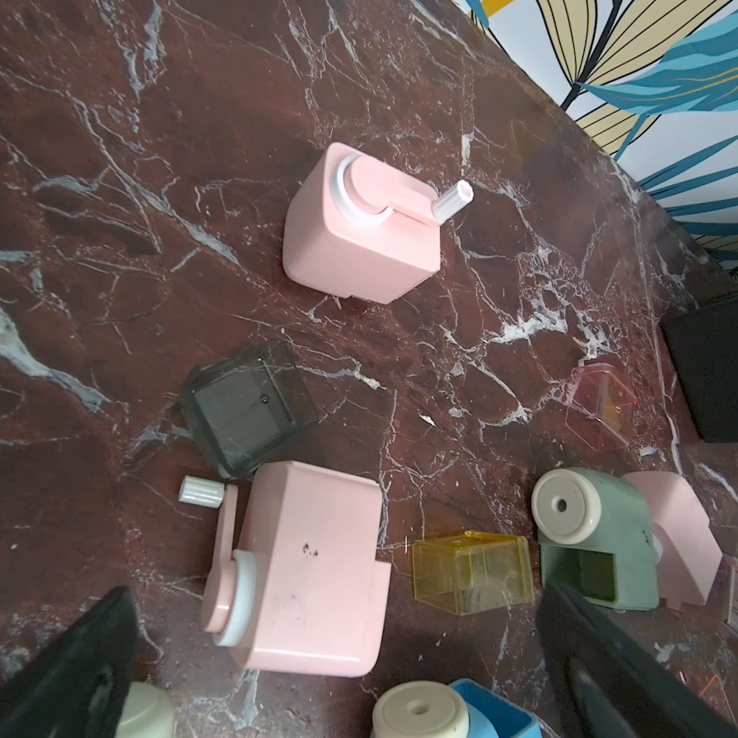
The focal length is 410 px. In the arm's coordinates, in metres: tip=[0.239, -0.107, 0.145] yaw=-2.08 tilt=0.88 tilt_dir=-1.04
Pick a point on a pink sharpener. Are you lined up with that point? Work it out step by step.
Pink sharpener: pixel (366, 216)
Spot straight below the gripper: (199, 539)
Offset right in the image ≈ 0.053 m
Offset up in the image ≈ 0.147 m
Image right, in the arm's axes = (cos(yaw), sin(yaw)) = (cos(-2.08), sin(-2.08)) = (-0.487, -0.873)
Image up, in the arm's axes = (-sin(yaw), cos(yaw)) = (0.873, -0.487)
Move = offset right × image right + offset up × image up = 0.053 × (-0.487, -0.873) + 0.147 × (0.873, -0.487) = (0.103, -0.118) m
Target = tip + move = (0.239, -0.107) + (0.103, -0.118) = (0.342, -0.225) m
Length of the move = √(0.103² + (-0.118)²) = 0.157 m
Lined up (within 0.02 m)? 0.157 ≥ 0.02, so no
